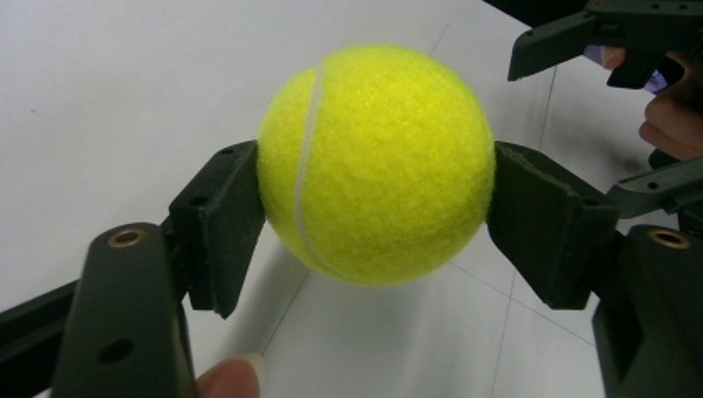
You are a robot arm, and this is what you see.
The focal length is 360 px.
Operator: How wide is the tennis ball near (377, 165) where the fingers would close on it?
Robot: 6.3 centimetres.
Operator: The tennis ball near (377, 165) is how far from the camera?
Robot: 8.4 centimetres.
